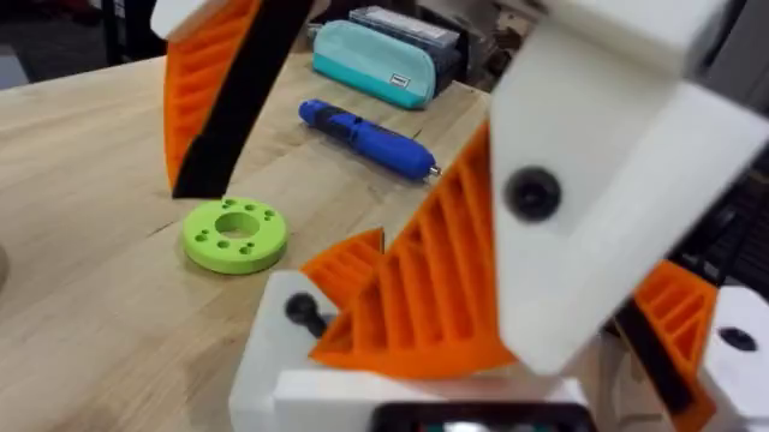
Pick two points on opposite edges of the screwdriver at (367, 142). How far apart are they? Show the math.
Real size ≈ 4.3 cm
Edges: (361, 155), (376, 125)
Size in pixels = sqrt((376 - 361)^2 + (155 - 125)^2) = 34 px
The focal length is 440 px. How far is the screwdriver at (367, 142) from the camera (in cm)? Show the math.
Distance from the camera = focal length * real size / size in pixels = 440 * 4.3 / 34 = 55.6 cm
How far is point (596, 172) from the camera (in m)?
0.090
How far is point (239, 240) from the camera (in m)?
0.366
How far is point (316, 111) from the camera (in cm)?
58.6
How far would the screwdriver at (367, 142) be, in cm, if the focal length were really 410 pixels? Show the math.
Distance from the camera = focal length * real size / size in pixels = 410 * 4.3 / 34 = 51.9 cm
